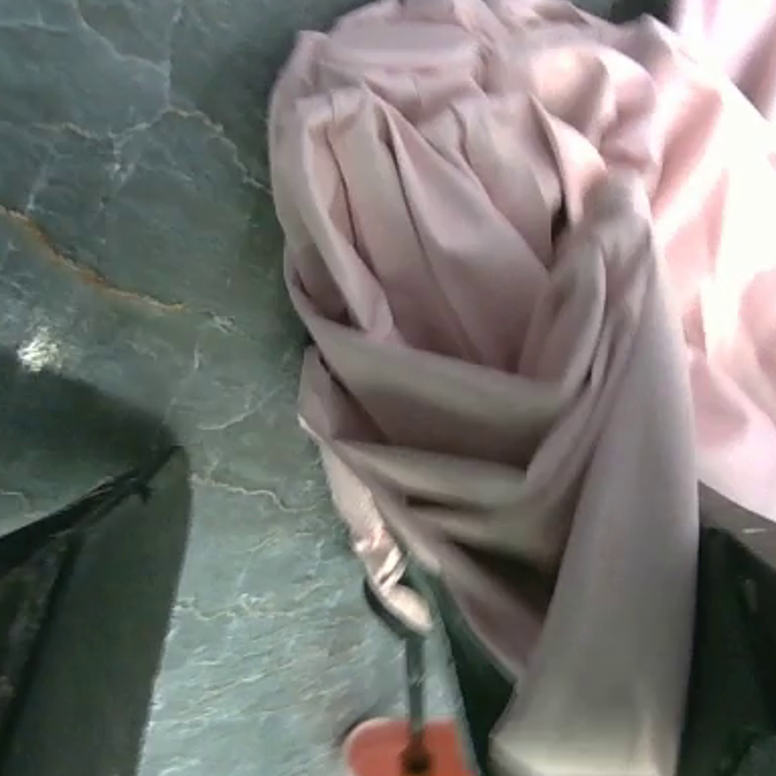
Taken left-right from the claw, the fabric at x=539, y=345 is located 2.1 centimeters right.
